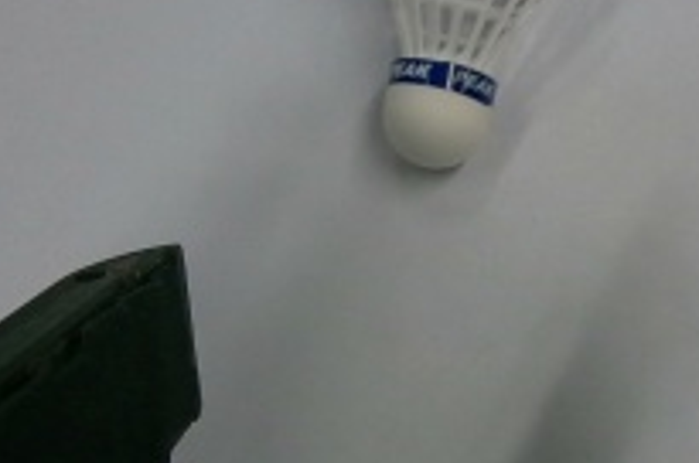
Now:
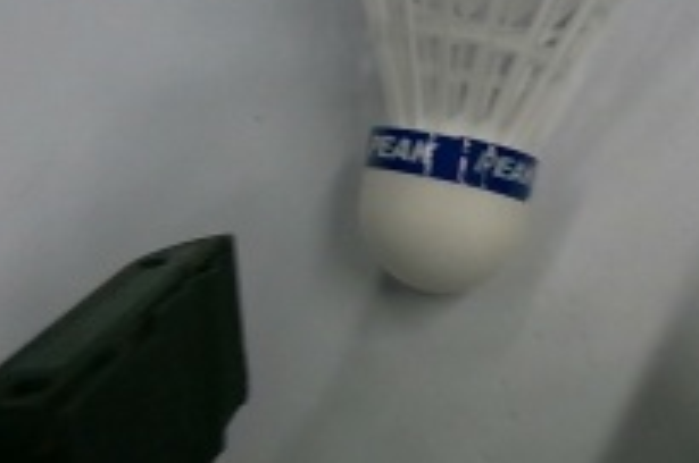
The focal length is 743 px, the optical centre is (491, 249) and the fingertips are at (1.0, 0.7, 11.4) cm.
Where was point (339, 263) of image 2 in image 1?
[369, 163]
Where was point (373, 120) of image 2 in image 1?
[393, 58]
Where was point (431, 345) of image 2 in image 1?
[426, 216]
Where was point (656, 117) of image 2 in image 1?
[583, 68]
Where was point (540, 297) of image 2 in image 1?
[502, 180]
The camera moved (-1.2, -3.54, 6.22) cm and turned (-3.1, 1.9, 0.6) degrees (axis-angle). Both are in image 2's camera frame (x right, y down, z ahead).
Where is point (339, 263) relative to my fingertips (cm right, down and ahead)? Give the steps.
Match in image 1: (369, 163)
Lens distortion: small
Without the rotation = (369, 163) rotated by (3.1, -1.9, -0.6) degrees = (341, 123)
Disparity in y = 123 - 263 = -140 px
Pixels from centre = 123 - 249 = -126 px
Depth = (focal length * move down - pixels from centre * move ahead) / disparity = (743 * (-3.54) - (-126) * 6.22) / (-140) = (-2630.22 - (-783.72)) / (-140) = -1846.5 / (-140) = 13.2 cm
Right of the camera = (x - centre x) * depth / focal length = (339 - 491) * 13.2 / 743 = -2.7 cm
Down from the camera = (y - centre y) * depth / focal length = (263 - 249) * 13.2 / 743 = 0.2 cm
From the fingertips = (right, down, depth) - fingertips = (-2.7, 0.2, 13.2) - (1.0, 0.7, 11.4) = (-3.7, -0.5, 1.8) cm
If I closed now, would that point be between the fingertips? no
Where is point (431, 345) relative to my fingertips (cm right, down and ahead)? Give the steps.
Match in image 1: (426, 216)
Lens distortion: small
Without the rotation = (426, 216) rotated by (3.1, -1.9, -0.6) degrees = (400, 176)
Disparity in y = 176 - 345 = -169 px
Pixels from centre = 176 - 249 = -73 px
Depth = (focal length * move down - pixels from centre * move ahead) / disparity = (743 * (-3.54) - (-73) * 6.22) / (-169) = (-2630.22 - (-454.06)) / (-169) = -2176.16 / (-169) = 12.9 cm
Right of the camera = (x - centre x) * depth / focal length = (431 - 491) * 12.9 / 743 = -1.0 cm
Down from the camera = (y - centre y) * depth / focal length = (345 - 249) * 12.9 / 743 = 1.7 cm
From the fingertips = (right, down, depth) - fingertips = (-1.0, 1.7, 12.9) - (1.0, 0.7, 11.4) = (-2.0, 1.0, 1.5) cm
If I closed now, would that point be between the fingertips? maybe
